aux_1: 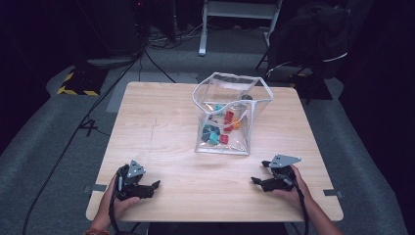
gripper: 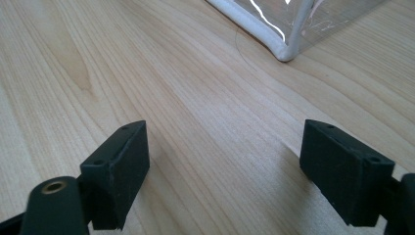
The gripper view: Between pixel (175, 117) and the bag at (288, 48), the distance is 8.0 cm.
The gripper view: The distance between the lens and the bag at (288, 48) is 13.0 cm.
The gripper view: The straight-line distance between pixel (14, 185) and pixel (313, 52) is 18.2 cm.
